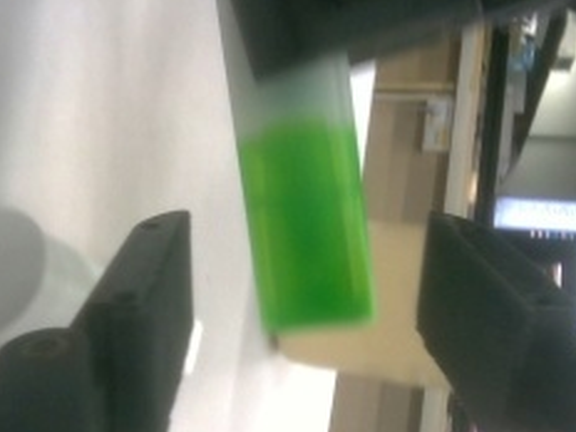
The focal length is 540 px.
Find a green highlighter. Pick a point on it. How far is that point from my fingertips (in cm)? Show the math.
Where the fingertips would meet: at (300, 247), depth ≈ 11.2 cm
Green highlighter: at (296, 130), depth ≈ 10.4 cm
Forward = object depth - fingertip depth = 10.4 - 11.2 = -0.8 cm
Right of the fingertips ≈ -0.1 cm
Down from the fingertips ≈ -2.3 cm
Straight-line distance = √(forward² + right² + down²) = √((-0.8)² + (-0.1)² + (-2.3)²) = 2.4 cm
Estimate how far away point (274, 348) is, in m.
0.323
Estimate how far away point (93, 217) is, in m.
0.158
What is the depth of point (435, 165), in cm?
153.0
